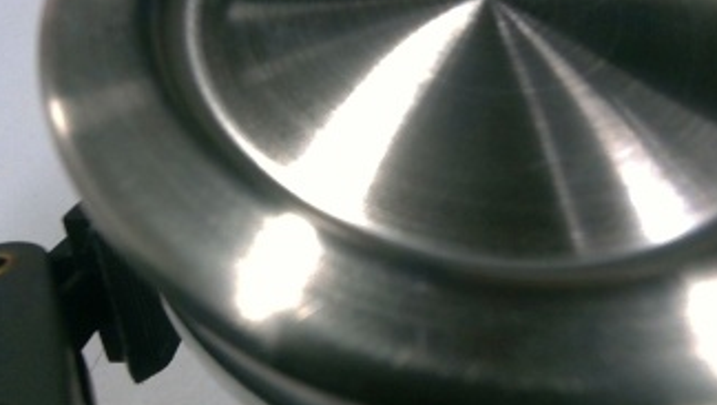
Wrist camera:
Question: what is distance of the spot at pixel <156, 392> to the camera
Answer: 16.4 centimeters.

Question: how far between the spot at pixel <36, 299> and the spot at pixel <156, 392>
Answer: 11.3 centimeters.

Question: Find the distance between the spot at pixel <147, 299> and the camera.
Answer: 7.9 centimeters.

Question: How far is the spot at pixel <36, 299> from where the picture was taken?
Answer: 6.6 centimeters.

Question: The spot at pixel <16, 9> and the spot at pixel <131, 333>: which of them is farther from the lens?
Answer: The spot at pixel <16, 9>.

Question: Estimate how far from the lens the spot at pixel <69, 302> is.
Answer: 7.3 centimeters.

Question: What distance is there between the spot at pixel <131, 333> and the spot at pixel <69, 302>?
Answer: 1.1 centimeters.

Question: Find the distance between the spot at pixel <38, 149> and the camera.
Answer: 20.8 centimeters.

